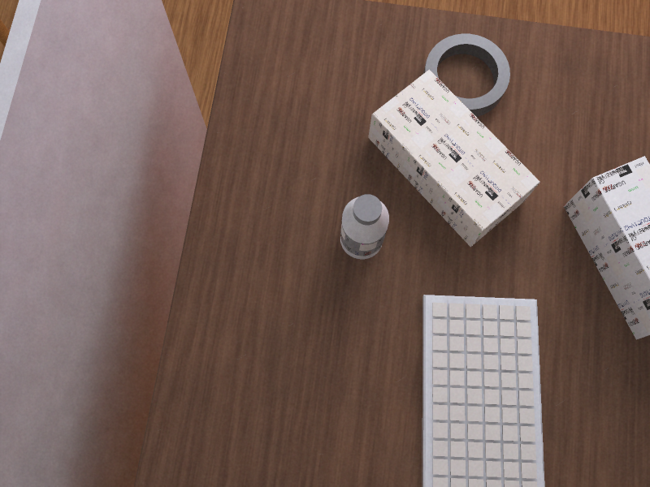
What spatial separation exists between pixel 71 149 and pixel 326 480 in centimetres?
45.6

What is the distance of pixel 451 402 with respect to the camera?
795 millimetres

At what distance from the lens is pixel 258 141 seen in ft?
2.934

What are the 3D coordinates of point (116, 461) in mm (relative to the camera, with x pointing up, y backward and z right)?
(-343, -1137, -328)

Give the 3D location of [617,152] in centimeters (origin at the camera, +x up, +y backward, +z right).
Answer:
(11.2, -89.3, 36.2)

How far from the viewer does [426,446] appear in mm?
782

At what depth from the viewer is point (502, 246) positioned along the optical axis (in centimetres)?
85.9

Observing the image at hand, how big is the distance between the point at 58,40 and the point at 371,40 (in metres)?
0.395

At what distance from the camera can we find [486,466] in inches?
30.46

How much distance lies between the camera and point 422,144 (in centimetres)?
82.2

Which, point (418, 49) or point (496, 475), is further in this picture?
point (418, 49)

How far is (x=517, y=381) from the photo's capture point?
80.1cm

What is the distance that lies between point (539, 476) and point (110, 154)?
63.5cm

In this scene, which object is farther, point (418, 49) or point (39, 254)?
point (418, 49)

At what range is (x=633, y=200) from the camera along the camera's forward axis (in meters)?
0.774

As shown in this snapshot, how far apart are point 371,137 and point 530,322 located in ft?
0.950

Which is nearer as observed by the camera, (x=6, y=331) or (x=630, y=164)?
(x=6, y=331)

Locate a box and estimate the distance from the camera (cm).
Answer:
(451, 157), 81.8 cm
